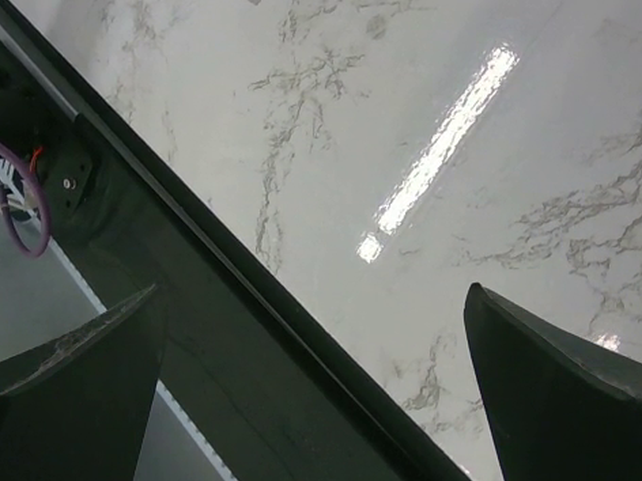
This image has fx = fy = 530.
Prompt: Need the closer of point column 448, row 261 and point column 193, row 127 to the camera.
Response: Point column 448, row 261.

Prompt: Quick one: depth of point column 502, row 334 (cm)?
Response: I'd estimate 12.0 centimeters.

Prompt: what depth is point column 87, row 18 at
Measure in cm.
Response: Roughly 43.3 centimeters from the viewpoint.

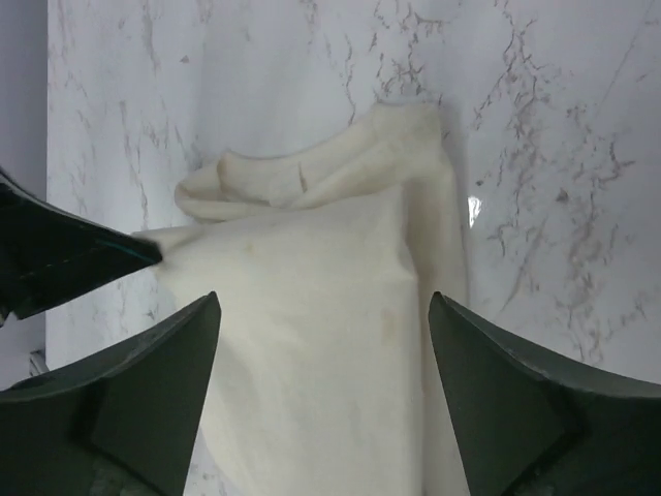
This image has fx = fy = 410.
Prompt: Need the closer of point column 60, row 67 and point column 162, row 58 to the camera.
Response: Point column 162, row 58.

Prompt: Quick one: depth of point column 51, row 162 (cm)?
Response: I'd estimate 53.4 centimeters.

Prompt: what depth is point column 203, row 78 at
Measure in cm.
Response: Roughly 31.3 centimeters from the viewpoint.

